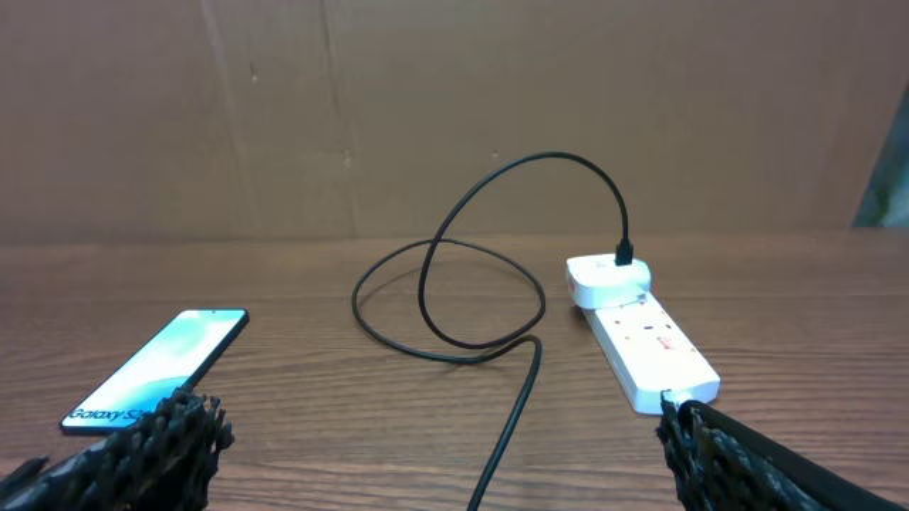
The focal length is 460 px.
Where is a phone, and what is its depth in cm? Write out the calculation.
Position in the image: (149, 372)
Edge pixels: (92, 435), (231, 308)
Size in pixels = √((231 - 92)² + (435 - 308)²) = 188 px
True size ≈ 15.9 cm
Distance from the camera = focal length · true size / size in pixels = 460 · 15.9 / 188 = 38.9 cm
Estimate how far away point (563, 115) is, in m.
0.56
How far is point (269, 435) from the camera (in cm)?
33.0
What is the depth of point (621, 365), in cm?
34.9
